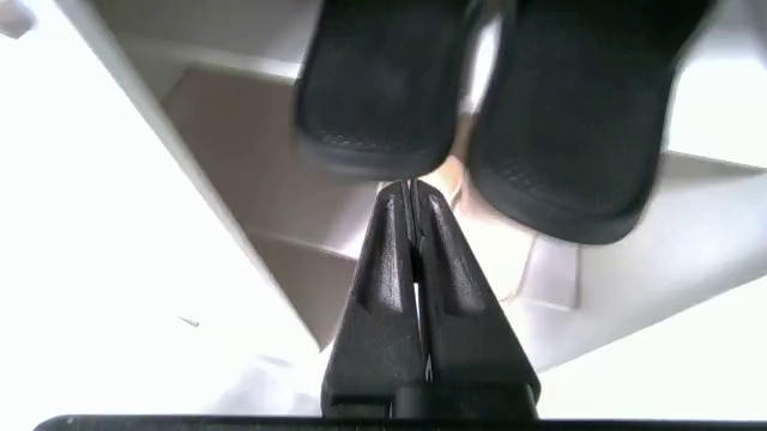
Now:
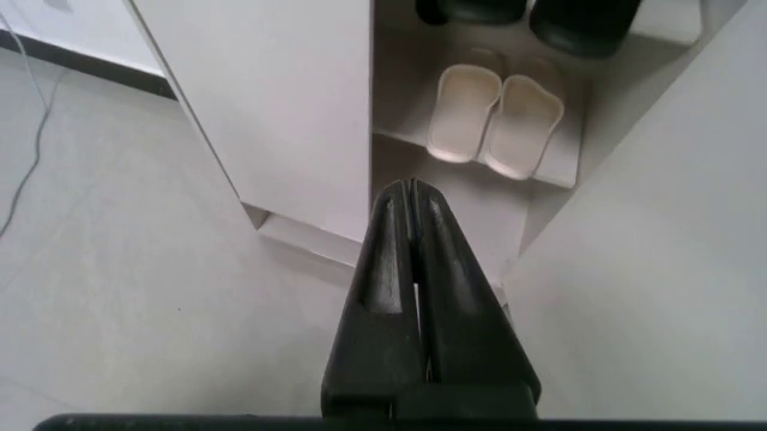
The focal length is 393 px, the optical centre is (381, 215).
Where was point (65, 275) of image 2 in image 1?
out of view
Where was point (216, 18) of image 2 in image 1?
out of view
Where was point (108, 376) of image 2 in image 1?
out of view
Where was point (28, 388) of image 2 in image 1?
out of view
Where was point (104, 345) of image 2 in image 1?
out of view
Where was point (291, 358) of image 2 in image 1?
out of view
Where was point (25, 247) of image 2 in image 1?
out of view
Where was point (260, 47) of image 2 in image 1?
out of view
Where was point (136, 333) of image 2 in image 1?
out of view
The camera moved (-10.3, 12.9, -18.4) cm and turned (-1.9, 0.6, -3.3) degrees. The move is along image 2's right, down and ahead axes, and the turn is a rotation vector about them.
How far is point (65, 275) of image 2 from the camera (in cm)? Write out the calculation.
Match in image 1: out of view, so can't triangulate
Estimated depth ≈ 98.9 cm
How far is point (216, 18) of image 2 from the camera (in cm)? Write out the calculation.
Match in image 1: out of view, so can't triangulate
Estimated depth ≈ 40.1 cm
